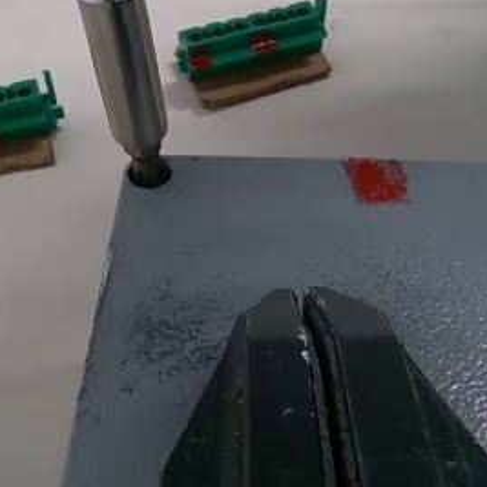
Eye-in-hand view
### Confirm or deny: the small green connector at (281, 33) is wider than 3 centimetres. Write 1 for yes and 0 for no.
0

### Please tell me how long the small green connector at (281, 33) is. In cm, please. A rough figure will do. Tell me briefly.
Maybe 5 centimetres.

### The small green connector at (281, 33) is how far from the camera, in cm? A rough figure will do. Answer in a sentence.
I'd say 22 centimetres.

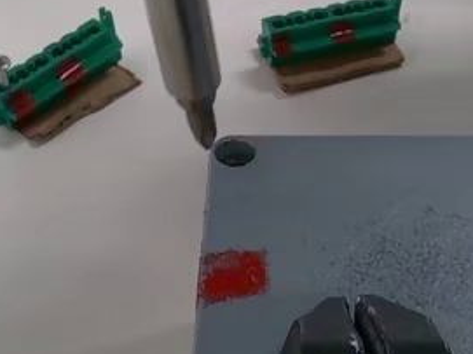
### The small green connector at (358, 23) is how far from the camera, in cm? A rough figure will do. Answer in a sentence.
I'd say 22 centimetres.

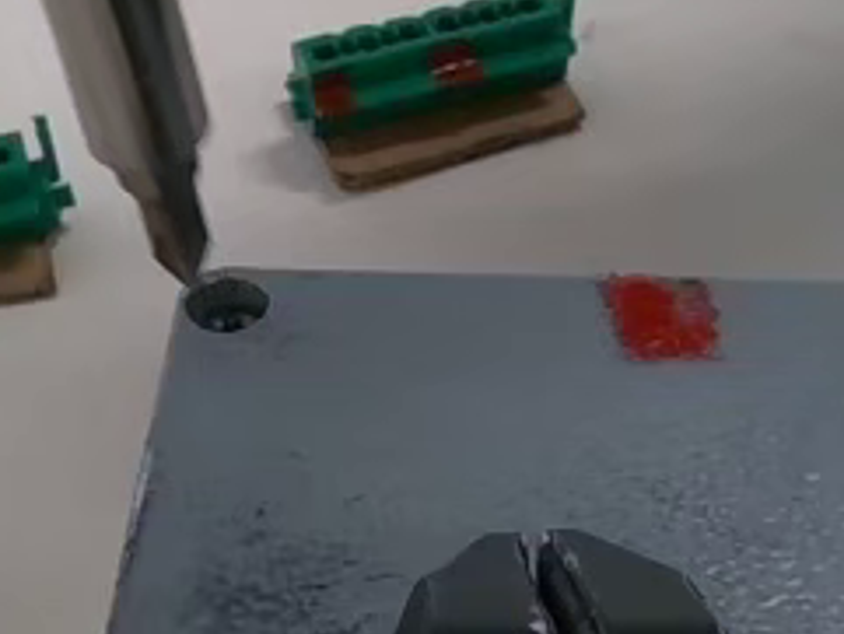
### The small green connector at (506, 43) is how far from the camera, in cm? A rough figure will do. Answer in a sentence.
I'd say 22 centimetres.

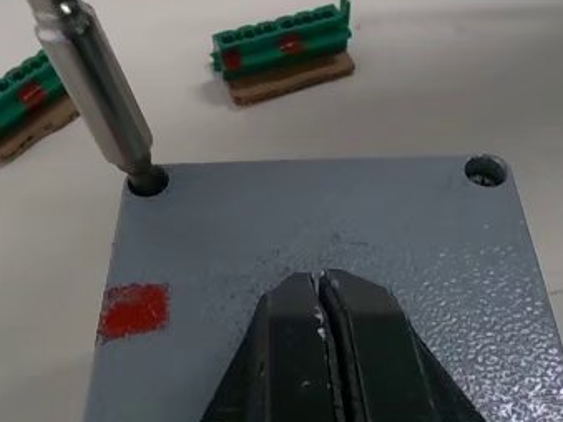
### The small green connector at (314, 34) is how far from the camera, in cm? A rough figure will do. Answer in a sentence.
I'd say 21 centimetres.

